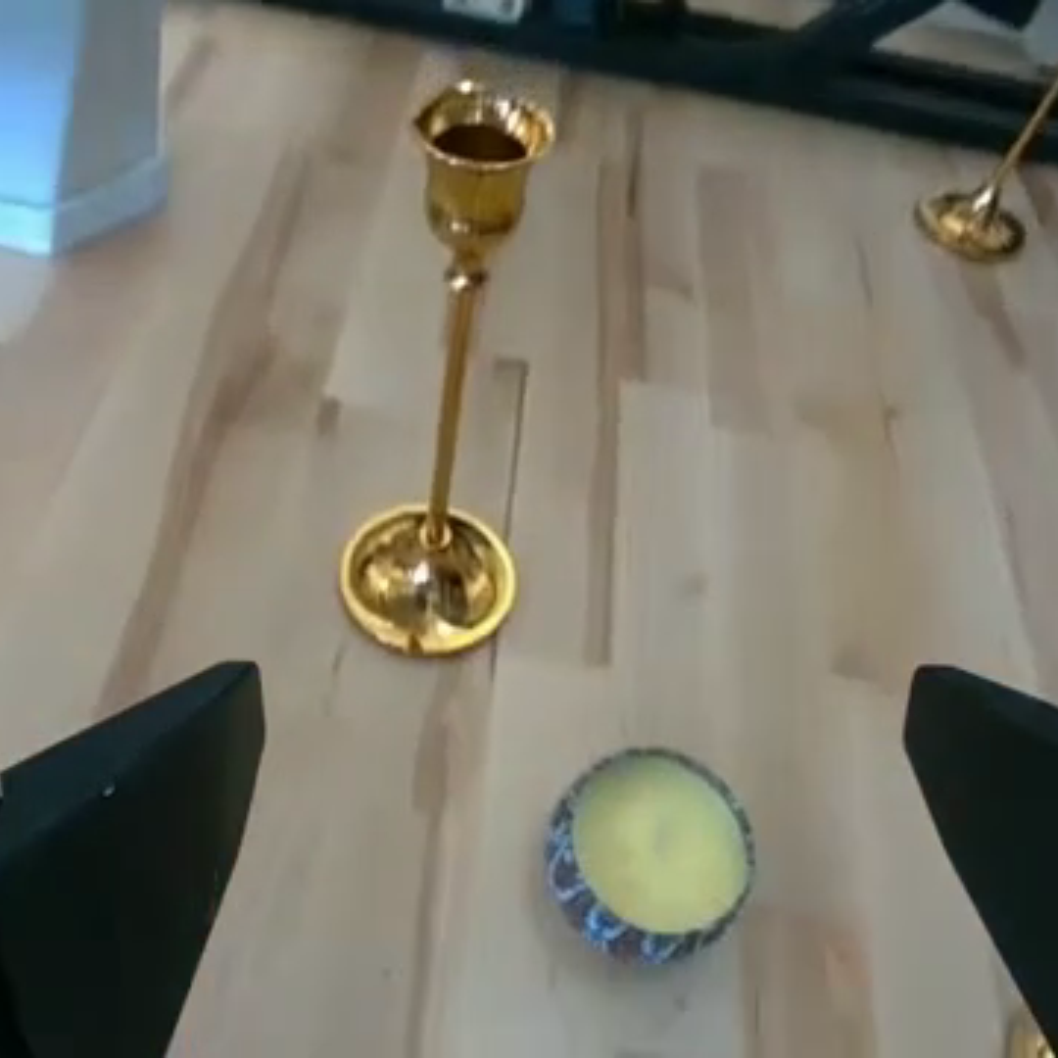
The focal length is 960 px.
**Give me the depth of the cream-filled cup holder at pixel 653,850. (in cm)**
28.9

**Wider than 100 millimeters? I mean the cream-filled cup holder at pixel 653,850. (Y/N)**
N.

